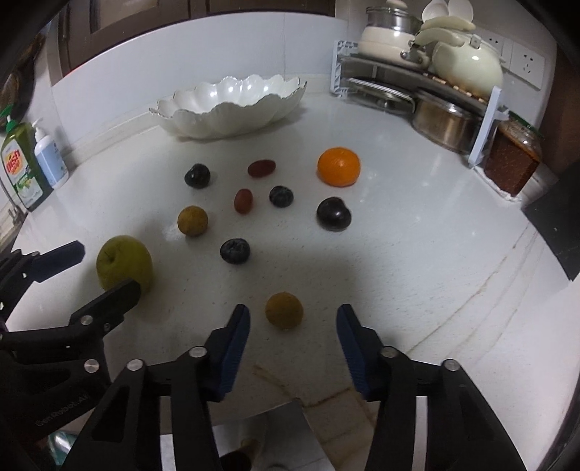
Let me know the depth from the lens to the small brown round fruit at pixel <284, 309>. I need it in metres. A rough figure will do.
The depth is 0.13 m.
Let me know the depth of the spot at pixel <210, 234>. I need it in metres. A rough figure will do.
The depth is 0.19 m.
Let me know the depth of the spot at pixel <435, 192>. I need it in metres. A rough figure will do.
The depth is 0.24 m.
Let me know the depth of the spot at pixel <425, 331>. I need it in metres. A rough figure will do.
The depth is 0.13 m.
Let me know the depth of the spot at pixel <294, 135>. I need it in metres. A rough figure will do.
The depth is 0.31 m.
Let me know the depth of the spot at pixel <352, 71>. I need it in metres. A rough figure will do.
The depth is 0.45 m.
